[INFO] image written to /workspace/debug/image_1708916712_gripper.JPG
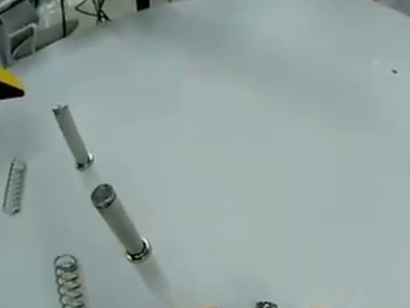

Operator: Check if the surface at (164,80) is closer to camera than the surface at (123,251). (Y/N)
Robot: N.
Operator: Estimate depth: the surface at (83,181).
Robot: 200 millimetres.
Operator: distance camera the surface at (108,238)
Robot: 163 millimetres.
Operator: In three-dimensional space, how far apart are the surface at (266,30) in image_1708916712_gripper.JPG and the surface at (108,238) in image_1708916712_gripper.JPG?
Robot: 384 millimetres.
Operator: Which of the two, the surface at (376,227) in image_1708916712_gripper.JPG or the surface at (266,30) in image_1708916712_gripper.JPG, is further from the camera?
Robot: The surface at (266,30) in image_1708916712_gripper.JPG.
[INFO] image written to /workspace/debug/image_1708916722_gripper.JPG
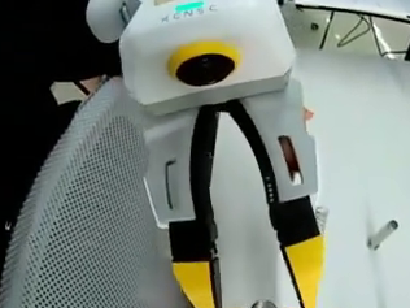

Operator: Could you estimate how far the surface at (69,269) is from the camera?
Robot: 190 millimetres.
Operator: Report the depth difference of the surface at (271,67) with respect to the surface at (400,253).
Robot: -135 millimetres.
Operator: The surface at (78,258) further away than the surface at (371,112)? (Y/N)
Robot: N.
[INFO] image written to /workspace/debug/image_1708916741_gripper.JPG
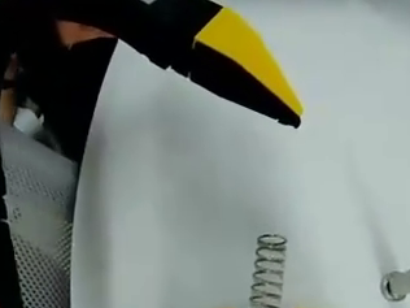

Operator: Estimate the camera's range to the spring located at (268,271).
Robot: 129 millimetres.
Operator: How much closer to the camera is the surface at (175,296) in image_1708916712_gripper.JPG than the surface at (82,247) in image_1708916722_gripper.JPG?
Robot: 73 millimetres.
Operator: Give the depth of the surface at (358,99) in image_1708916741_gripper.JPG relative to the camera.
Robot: 184 millimetres.
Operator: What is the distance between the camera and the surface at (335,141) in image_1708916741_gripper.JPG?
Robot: 167 millimetres.
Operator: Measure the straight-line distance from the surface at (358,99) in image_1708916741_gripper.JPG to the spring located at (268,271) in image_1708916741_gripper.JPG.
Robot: 145 millimetres.
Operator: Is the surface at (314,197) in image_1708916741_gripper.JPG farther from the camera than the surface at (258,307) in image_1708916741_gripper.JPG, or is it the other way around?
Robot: The surface at (314,197) in image_1708916741_gripper.JPG.
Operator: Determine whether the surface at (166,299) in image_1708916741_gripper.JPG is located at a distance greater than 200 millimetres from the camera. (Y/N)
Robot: N.
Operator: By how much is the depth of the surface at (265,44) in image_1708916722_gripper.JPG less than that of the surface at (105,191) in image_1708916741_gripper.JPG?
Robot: 92 millimetres.
